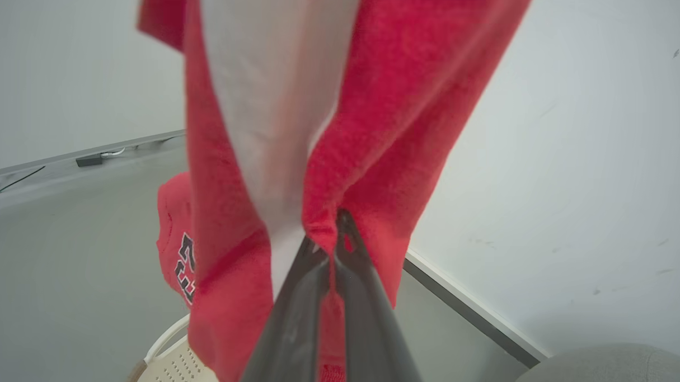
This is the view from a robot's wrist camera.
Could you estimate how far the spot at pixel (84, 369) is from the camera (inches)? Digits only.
16.3
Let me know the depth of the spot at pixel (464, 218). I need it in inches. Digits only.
21.6
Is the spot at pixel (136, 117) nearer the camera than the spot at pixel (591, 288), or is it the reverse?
spot at pixel (591, 288)
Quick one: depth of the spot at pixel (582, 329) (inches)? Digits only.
17.5
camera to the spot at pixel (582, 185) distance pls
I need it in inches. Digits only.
15.6
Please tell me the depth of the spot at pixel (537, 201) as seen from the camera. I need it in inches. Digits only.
17.6
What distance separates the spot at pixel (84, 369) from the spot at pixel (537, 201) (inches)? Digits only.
32.1
